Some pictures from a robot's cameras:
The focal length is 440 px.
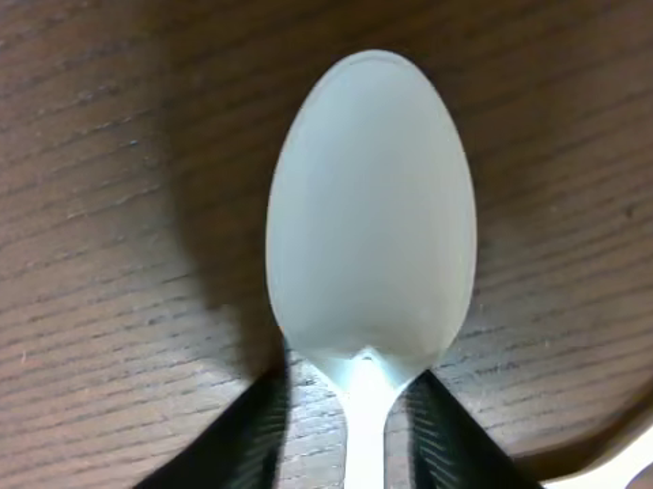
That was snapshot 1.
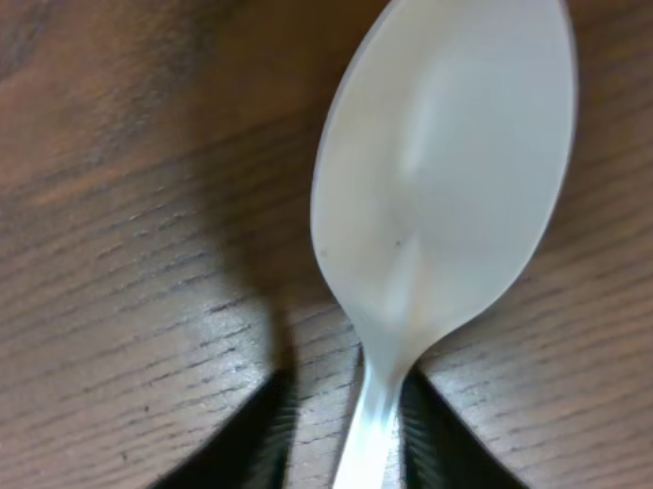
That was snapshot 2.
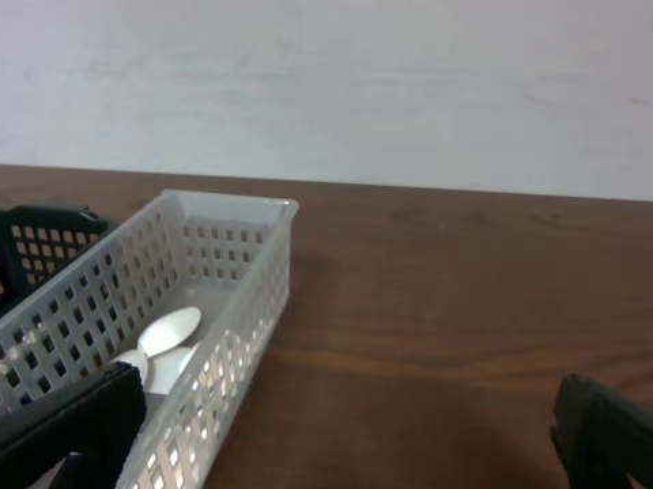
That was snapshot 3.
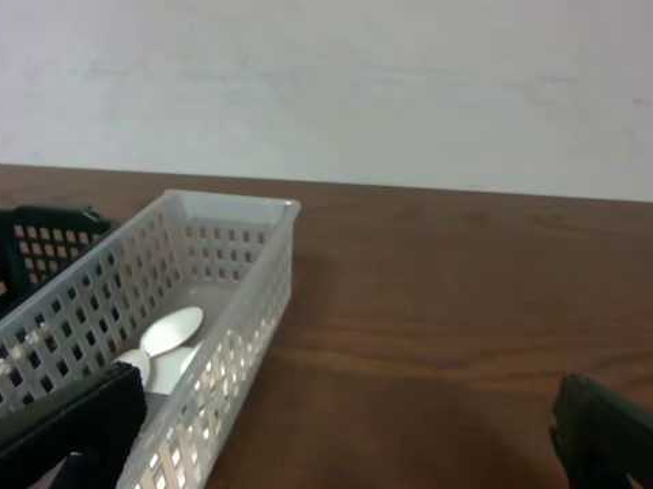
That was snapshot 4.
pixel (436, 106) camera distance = 54.5 cm
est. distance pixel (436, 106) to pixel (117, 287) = 41.5 cm
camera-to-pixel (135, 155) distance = 64.7 cm
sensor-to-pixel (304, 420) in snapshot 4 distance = 28.9 cm
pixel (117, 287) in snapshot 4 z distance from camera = 32.8 cm
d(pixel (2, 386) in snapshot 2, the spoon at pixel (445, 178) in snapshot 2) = 10.9 cm
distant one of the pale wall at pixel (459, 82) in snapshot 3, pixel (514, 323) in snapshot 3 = The pale wall at pixel (459, 82) in snapshot 3
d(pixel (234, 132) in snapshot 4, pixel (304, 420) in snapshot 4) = 42.8 cm
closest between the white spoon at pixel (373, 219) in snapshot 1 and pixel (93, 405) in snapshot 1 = The white spoon at pixel (373, 219) in snapshot 1
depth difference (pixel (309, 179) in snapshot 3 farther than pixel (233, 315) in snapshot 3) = 38.2 cm
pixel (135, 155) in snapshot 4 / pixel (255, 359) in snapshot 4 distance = 45.6 cm
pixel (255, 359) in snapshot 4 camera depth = 31.0 cm
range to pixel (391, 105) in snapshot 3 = 55.3 cm
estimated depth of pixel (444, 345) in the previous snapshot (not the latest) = 34.5 cm
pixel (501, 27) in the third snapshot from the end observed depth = 6.6 cm
